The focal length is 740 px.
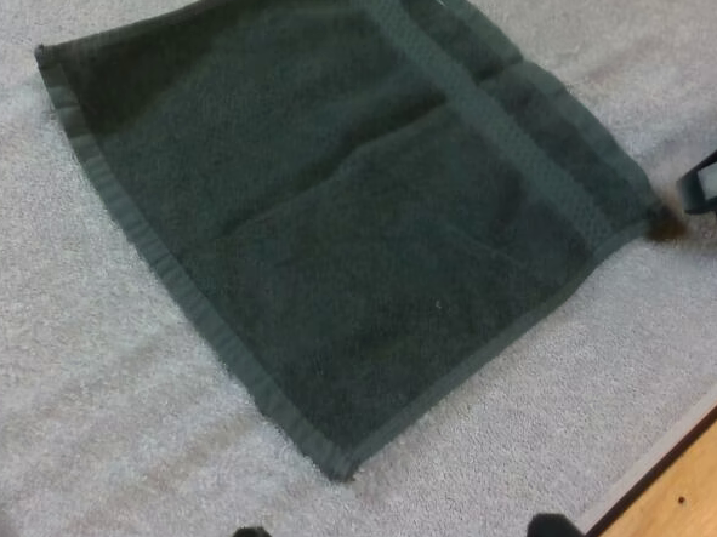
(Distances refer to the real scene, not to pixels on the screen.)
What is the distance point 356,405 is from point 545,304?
11.8cm

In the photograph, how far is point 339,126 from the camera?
42.7 cm

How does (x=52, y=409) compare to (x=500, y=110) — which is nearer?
(x=52, y=409)

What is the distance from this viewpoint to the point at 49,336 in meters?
0.358

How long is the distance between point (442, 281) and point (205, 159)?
144mm

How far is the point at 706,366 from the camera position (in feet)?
1.304

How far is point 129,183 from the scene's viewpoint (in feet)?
1.276

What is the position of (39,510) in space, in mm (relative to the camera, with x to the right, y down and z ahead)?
(-138, 105, 321)

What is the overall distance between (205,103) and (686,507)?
1.065ft

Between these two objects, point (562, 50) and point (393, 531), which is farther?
point (562, 50)

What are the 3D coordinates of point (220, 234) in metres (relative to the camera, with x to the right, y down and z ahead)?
(-0.072, -0.018, 0.389)

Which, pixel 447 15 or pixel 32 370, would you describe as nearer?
pixel 32 370

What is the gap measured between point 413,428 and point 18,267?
212mm

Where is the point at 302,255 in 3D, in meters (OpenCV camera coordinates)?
(-0.029, -0.007, 0.389)

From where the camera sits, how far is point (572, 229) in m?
0.421

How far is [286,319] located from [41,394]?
0.387 feet

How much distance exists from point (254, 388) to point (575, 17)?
0.341 m

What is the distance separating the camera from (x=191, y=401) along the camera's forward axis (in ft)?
1.151

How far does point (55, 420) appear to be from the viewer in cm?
34.0

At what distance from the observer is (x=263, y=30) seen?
0.444m

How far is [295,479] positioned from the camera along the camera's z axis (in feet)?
1.121
